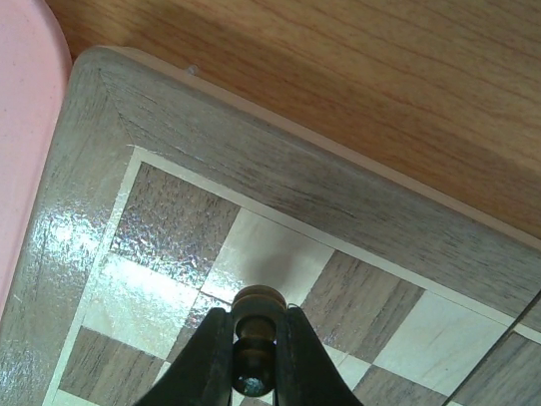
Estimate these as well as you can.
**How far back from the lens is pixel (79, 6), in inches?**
About 4.5 inches.

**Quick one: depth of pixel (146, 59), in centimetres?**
About 10.7 centimetres.

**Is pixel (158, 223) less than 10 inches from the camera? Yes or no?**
Yes.

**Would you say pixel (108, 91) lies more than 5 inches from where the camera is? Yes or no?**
No.

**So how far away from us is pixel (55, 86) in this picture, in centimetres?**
About 11.8 centimetres.

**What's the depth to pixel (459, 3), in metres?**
About 0.112 metres.

